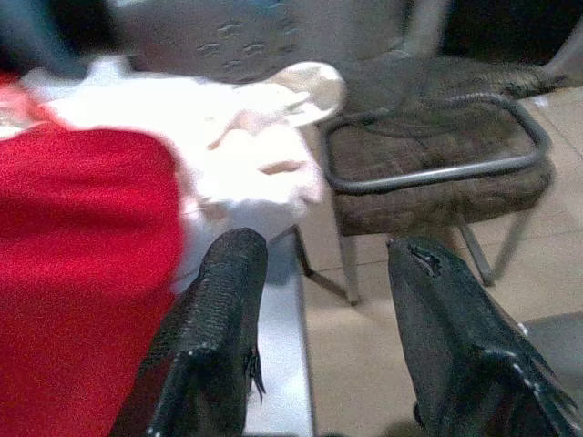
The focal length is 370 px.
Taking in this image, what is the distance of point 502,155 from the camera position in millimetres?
716

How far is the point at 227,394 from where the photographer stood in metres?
0.064

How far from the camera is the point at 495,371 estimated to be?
58 millimetres

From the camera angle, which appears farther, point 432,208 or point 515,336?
point 432,208

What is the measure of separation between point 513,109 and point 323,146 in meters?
0.405

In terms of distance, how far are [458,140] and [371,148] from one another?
0.576 feet

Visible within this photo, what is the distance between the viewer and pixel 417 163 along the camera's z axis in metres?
0.720

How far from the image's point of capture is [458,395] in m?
0.063

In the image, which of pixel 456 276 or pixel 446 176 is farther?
pixel 446 176

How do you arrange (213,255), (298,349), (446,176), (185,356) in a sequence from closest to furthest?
(185,356), (213,255), (298,349), (446,176)

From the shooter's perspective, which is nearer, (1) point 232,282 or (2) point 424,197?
(1) point 232,282

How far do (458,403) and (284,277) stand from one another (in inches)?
7.99

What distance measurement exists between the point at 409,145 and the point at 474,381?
741 millimetres

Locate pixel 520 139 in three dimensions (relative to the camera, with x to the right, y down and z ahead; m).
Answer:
(0.447, -0.155, 0.721)

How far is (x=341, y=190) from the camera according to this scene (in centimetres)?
70.5

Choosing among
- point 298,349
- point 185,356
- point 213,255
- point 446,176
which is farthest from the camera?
point 446,176

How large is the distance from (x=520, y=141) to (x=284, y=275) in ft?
2.196

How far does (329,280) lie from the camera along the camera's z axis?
0.984m

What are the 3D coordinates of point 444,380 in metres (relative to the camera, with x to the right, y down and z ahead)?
(0.027, 0.029, 0.066)

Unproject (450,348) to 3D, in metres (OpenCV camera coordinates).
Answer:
(0.027, 0.022, 0.063)

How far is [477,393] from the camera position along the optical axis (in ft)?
0.198

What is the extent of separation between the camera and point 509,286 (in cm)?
92.1

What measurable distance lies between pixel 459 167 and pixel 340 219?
241mm
